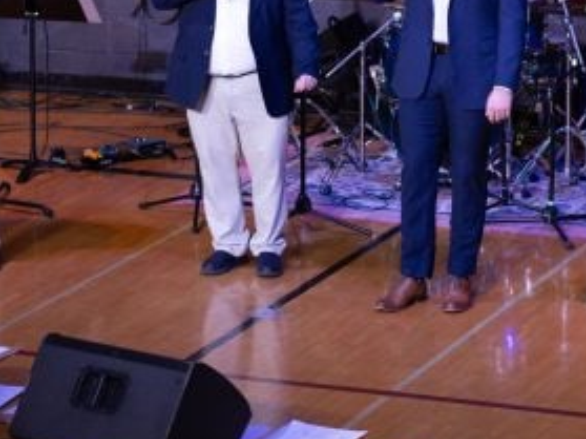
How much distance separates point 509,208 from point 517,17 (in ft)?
7.01

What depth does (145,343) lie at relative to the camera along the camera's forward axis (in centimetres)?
796

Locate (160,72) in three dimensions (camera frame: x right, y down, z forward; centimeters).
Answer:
(-81, -90, 1279)

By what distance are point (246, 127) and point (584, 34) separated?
340 centimetres

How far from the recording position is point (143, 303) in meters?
8.49

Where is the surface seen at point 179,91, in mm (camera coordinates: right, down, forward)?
(-462, -522, 8534)

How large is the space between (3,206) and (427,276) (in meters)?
2.64

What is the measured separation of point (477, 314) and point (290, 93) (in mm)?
1200

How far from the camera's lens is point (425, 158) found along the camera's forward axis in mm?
8123

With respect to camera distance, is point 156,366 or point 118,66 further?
point 118,66

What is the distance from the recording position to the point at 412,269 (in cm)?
831

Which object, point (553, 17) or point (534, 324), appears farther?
point (553, 17)

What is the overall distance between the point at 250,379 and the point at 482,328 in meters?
1.06

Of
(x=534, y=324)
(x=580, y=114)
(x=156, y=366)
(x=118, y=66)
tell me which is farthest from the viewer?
(x=118, y=66)

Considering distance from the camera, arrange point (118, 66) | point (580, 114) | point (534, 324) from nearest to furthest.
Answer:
point (534, 324), point (580, 114), point (118, 66)

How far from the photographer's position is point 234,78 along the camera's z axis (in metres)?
8.48

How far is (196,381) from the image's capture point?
6304mm

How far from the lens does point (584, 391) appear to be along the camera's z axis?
7.36m

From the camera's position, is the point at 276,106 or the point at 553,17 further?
the point at 553,17

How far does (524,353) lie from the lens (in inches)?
307

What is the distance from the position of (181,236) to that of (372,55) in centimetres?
193

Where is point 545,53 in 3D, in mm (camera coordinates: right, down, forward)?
(1200, -790, 9945)

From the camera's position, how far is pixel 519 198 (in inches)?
398
